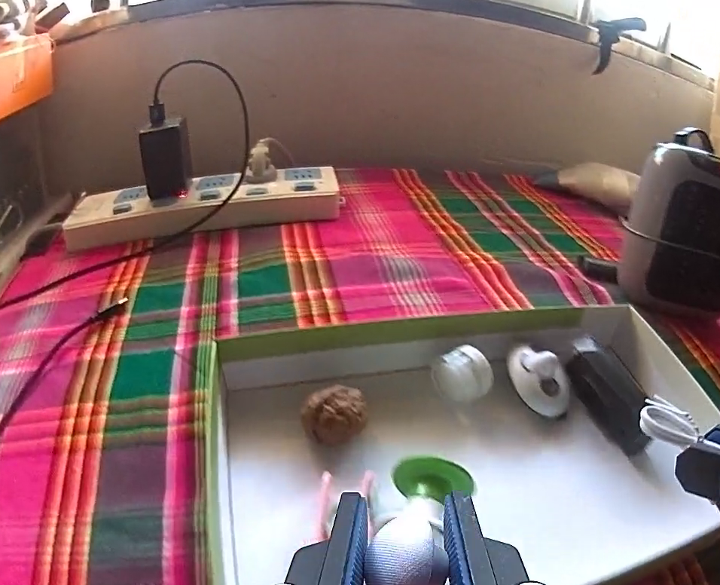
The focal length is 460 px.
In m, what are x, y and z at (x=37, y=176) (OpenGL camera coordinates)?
(-0.388, 0.162, -0.453)

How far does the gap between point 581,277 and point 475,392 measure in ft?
0.645

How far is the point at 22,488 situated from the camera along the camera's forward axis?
172mm

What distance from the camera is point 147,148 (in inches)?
14.18

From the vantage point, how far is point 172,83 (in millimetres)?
472

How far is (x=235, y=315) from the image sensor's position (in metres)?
0.285

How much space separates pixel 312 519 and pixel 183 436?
0.260 ft

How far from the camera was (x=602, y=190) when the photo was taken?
18.84 inches

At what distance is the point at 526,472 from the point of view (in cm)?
19.2

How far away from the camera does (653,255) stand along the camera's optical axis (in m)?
0.288

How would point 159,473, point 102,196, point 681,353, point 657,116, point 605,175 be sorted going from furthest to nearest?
point 657,116
point 605,175
point 102,196
point 681,353
point 159,473

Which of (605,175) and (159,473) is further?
(605,175)

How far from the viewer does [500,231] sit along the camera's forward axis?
1.340ft

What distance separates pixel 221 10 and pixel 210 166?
193 mm

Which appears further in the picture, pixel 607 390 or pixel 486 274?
pixel 486 274

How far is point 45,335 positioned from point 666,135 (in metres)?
0.769

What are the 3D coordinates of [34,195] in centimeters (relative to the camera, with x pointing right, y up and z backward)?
(-38.8, 13.7, -45.1)

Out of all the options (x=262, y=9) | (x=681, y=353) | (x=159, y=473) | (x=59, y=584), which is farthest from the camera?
(x=262, y=9)

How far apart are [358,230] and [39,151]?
1.358ft

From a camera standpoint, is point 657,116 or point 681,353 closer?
point 681,353

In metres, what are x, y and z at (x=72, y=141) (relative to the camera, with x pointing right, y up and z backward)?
(-0.348, 0.201, -0.469)

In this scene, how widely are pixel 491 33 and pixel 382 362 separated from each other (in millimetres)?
453

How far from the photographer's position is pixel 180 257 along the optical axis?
0.351 m
